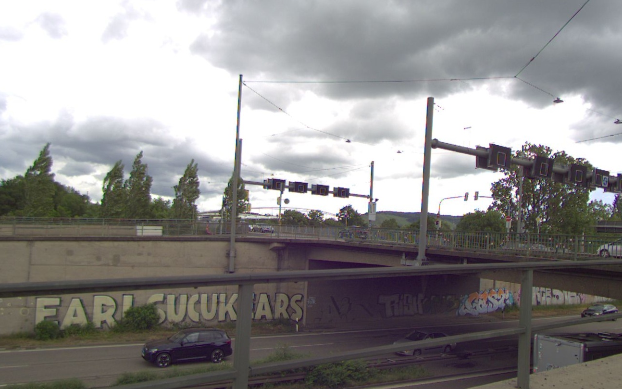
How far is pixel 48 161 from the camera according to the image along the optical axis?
39724 millimetres

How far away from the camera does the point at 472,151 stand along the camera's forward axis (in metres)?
27.6

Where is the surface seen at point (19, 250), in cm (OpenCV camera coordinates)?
(-1773, 328, 2860)

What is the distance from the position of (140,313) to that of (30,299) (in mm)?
6516

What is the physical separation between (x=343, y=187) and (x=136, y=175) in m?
25.8

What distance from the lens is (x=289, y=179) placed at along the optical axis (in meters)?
58.6

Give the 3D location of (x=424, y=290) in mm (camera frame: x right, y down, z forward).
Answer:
(11041, 8954, 45423)

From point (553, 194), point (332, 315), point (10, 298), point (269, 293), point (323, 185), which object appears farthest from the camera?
point (553, 194)

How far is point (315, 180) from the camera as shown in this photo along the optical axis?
59841 millimetres

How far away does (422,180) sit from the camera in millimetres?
25433

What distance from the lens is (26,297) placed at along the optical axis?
93.8 ft

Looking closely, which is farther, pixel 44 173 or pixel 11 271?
pixel 44 173

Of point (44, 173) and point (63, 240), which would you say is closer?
point (63, 240)

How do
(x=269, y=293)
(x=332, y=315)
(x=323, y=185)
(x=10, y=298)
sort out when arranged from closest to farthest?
(x=10, y=298) < (x=269, y=293) < (x=332, y=315) < (x=323, y=185)

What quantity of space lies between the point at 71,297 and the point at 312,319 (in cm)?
1795

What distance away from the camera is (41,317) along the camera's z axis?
2840cm

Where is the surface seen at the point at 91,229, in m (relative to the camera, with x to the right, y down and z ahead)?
(-17.08, 2.64, 36.58)

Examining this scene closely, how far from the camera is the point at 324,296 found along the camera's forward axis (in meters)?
39.1

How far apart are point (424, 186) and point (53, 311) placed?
78.1ft

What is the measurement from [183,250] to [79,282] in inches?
274

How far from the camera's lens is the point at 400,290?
144 ft

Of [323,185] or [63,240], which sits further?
[323,185]

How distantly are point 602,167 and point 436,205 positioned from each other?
27768 mm
